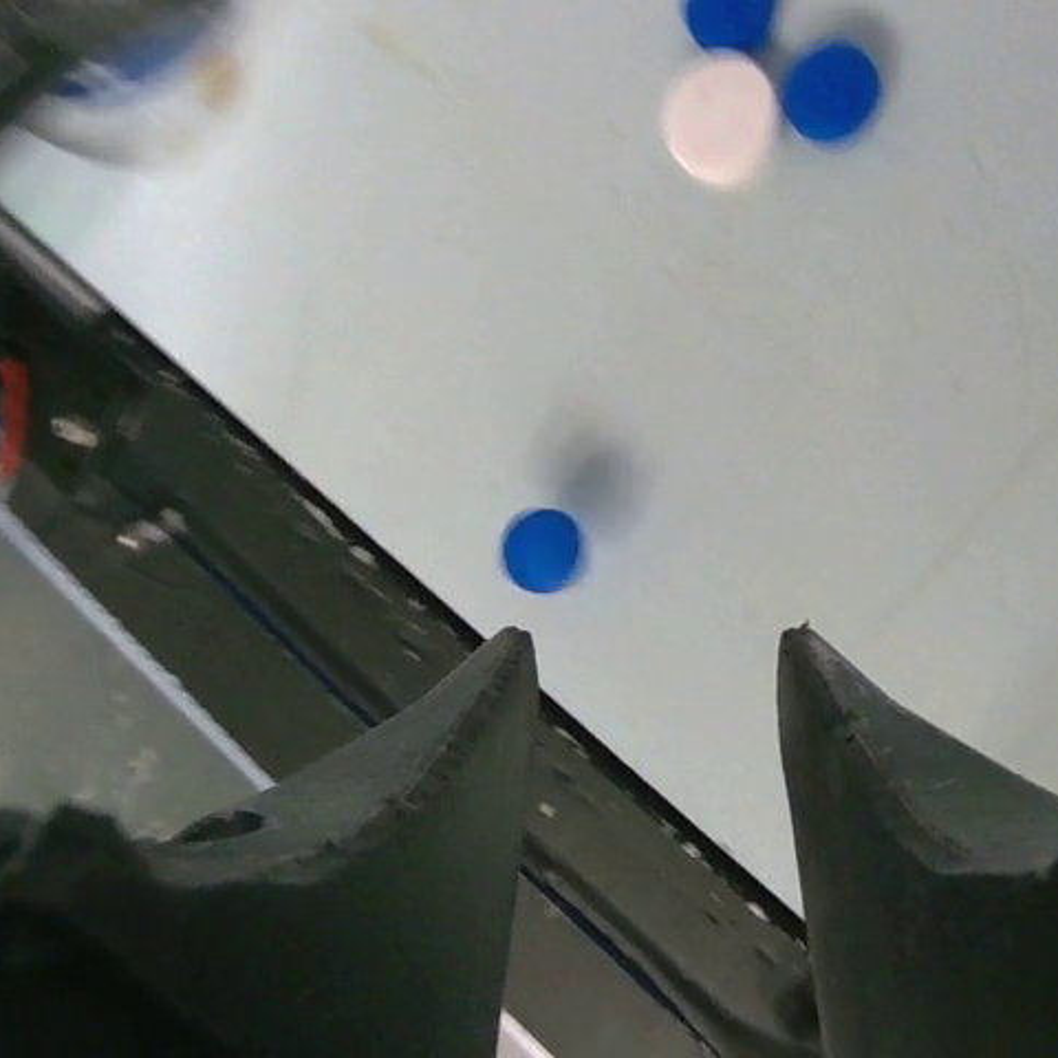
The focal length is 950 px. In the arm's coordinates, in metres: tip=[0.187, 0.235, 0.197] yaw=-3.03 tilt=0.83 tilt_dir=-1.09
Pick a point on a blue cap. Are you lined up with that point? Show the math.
Blue cap: pixel (834, 87)
Where the gripper would land if lowered vertically: (863, 518)
Offset right in the picture: about -0.009 m
Offset up in the picture: about 0.138 m
Picture right, in the arm's axes = (cos(yaw), sin(yaw)) = (cos(-3.03), sin(-3.03)) = (-0.994, -0.111)
Picture up, in the arm's axes = (-sin(yaw), cos(yaw)) = (0.111, -0.994)
Move = offset right * picture right + offset up * picture up = -0.009 * (-0.994, -0.111) + 0.138 * (0.111, -0.994) = (0.024, -0.136) m
Goal = tip + move = (0.187, 0.235) + (0.024, -0.136) = (0.211, 0.099) m
Length of the move = sqrt(0.024^2 + (-0.136)^2) = 0.138 m
Lined up (within 0.02 m)? 0.138 >= 0.02, so no
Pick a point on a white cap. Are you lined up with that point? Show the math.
White cap: pixel (717, 100)
Where the gripper would land if lowered vertically: (863, 518)
Offset right in the picture: about -0.047 m
Offset up in the picture: about 0.137 m
Picture right, in the arm's axes = (cos(yaw), sin(yaw)) = (cos(-3.03), sin(-3.03)) = (-0.994, -0.111)
Picture up, in the arm's axes = (-sin(yaw), cos(yaw)) = (0.111, -0.994)
Move = offset right * picture right + offset up * picture up = -0.047 * (-0.994, -0.111) + 0.137 * (0.111, -0.994) = (0.062, -0.131) m
Goal = tip + move = (0.187, 0.235) + (0.062, -0.131) = (0.249, 0.104) m
Length of the move = sqrt(0.062^2 + (-0.131)^2) = 0.145 m
Lined up (within 0.02 m)? 0.145 >= 0.02, so no
